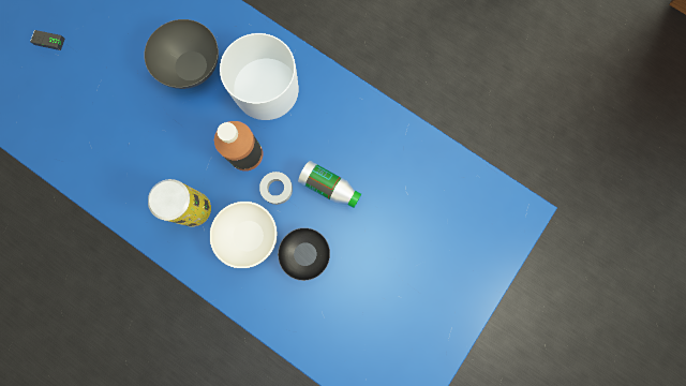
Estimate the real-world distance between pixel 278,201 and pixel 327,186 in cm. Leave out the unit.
9.7

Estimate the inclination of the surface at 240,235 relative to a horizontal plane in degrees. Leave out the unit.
0

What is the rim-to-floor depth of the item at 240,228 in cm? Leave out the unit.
4.0

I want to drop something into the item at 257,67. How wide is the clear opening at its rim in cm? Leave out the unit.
12.8

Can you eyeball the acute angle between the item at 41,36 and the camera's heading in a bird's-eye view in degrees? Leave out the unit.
82

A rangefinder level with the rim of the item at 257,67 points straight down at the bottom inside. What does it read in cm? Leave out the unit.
8.4

